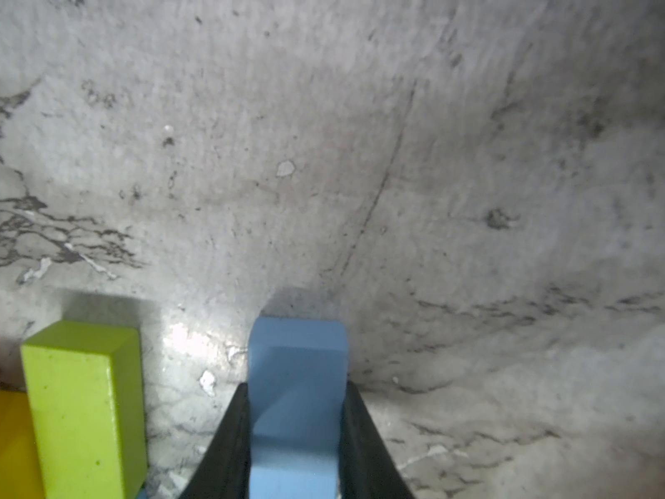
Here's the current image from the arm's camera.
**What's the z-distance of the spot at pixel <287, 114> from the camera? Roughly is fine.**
76 mm

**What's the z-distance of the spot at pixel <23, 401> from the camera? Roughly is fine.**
89 mm

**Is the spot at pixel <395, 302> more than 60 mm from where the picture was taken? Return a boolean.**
True

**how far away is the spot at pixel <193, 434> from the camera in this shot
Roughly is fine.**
100 mm

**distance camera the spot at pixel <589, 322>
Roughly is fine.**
95 mm

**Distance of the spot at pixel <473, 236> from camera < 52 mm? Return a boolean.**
False

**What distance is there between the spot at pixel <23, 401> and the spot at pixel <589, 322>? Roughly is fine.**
191 mm

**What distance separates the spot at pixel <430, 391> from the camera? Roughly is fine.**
99 mm

